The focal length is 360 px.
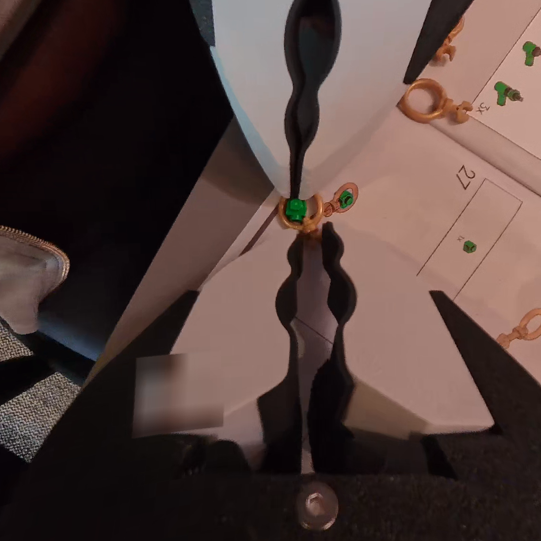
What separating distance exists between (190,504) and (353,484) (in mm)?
23

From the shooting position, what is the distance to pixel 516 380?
0.216 ft

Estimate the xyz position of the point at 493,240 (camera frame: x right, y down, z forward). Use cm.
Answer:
(9.1, -1.2, 13.2)

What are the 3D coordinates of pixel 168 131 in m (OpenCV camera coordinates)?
(-0.068, -0.098, 0.258)

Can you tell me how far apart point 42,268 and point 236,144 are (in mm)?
175

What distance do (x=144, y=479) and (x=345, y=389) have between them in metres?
0.037

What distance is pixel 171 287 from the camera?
153mm

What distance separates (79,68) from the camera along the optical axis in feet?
0.665

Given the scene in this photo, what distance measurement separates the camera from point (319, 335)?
0.141 m

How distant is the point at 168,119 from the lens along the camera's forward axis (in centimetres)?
25.4

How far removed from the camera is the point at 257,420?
0.069 metres

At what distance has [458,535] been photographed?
0.146 feet

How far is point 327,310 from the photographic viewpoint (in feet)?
0.464

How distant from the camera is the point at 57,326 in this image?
1.032 feet

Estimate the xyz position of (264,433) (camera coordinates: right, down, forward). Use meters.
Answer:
(-0.001, 0.032, 0.073)
